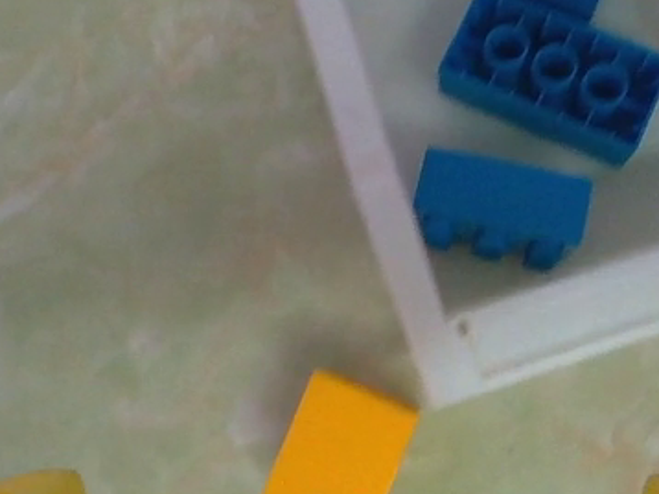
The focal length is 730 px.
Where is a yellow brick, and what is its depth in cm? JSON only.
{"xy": [339, 459], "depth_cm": 19.6}
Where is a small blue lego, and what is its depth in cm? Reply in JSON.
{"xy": [571, 82], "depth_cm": 21.9}
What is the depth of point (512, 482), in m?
0.220
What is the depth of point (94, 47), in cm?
26.7
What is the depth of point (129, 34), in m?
0.267
